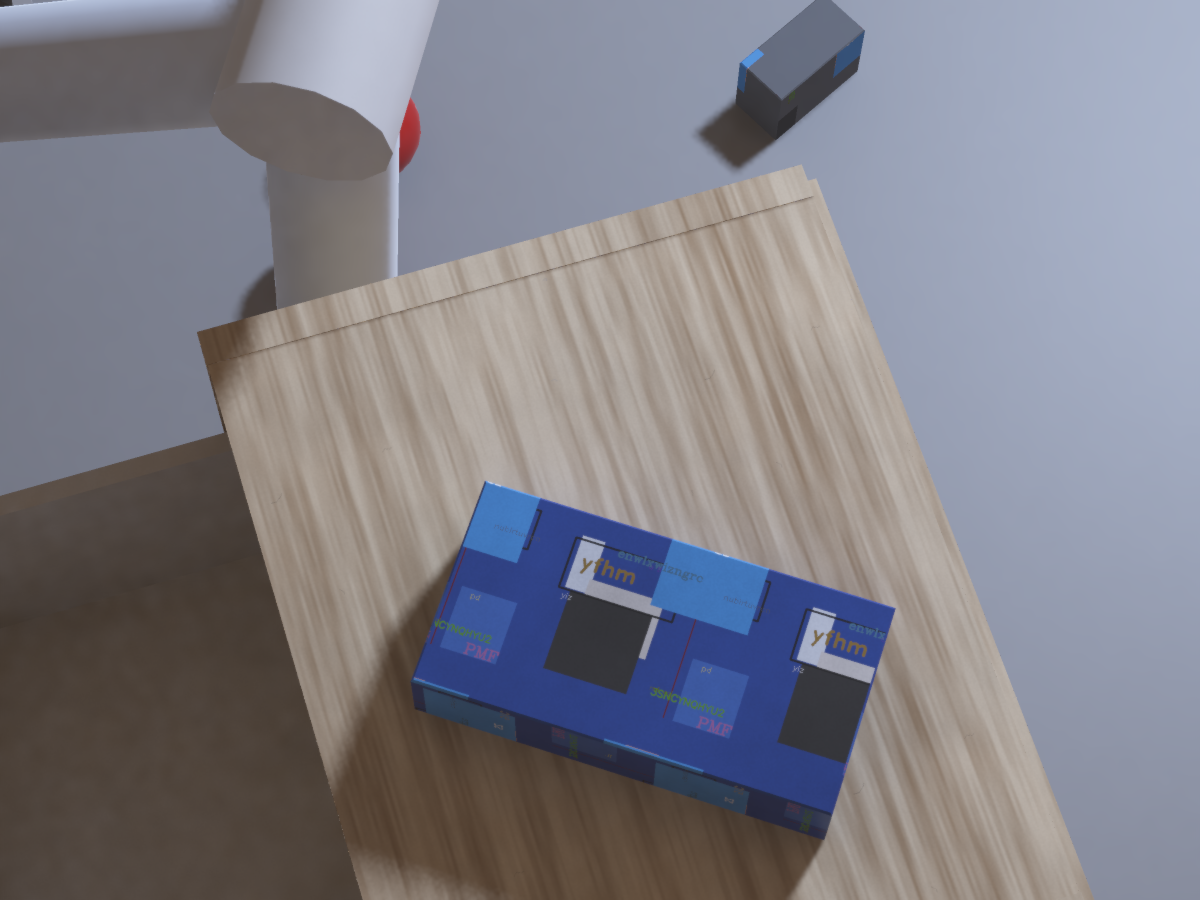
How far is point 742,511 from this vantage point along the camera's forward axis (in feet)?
3.56

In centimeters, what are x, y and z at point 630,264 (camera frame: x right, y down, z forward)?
(1.2, -7.1, 112.3)

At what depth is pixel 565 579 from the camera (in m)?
1.04

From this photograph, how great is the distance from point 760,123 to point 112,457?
18.25 inches

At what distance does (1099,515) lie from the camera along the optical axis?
179.6 cm

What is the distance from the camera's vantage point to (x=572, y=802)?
104.2 centimetres

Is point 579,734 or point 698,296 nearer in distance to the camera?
point 579,734

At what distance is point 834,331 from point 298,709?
28.3cm

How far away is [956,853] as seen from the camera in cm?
103.7

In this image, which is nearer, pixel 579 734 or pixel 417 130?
pixel 579 734

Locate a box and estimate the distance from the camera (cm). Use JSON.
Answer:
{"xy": [652, 659], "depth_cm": 102.7}

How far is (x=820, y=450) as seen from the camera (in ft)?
3.59

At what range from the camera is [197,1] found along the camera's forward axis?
3.579 feet

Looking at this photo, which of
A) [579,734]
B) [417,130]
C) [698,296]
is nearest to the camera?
[579,734]

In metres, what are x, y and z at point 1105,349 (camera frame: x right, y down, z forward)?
(0.315, -0.063, 1.839)

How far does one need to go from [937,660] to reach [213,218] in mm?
909

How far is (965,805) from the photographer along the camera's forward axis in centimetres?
104.3

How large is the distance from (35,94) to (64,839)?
303mm
